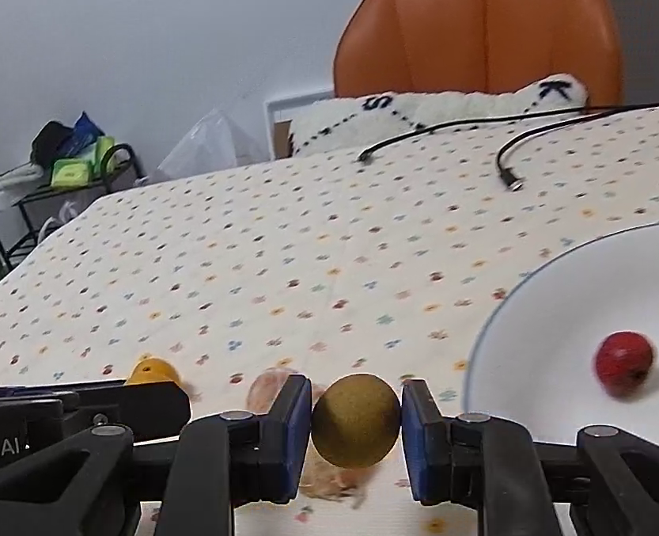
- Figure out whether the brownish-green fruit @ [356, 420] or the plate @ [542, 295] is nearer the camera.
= brownish-green fruit
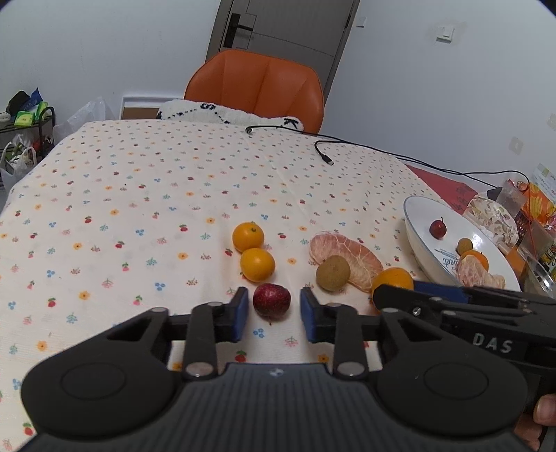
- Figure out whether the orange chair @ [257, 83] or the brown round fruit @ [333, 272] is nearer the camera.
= brown round fruit
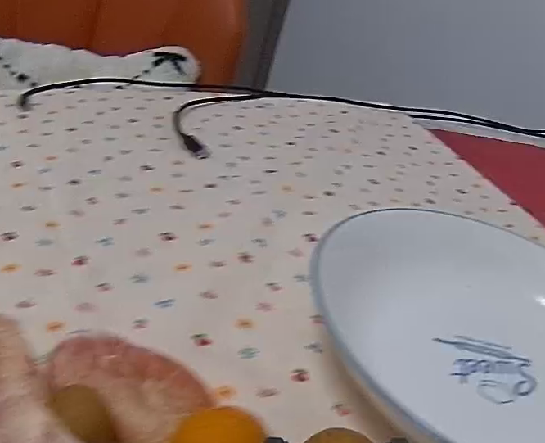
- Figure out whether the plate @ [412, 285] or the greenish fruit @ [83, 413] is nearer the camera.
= greenish fruit
